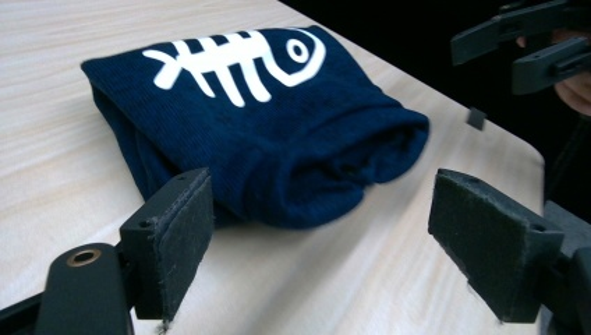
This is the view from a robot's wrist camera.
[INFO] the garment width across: 7.5 inches
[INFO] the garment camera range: 8.3 inches
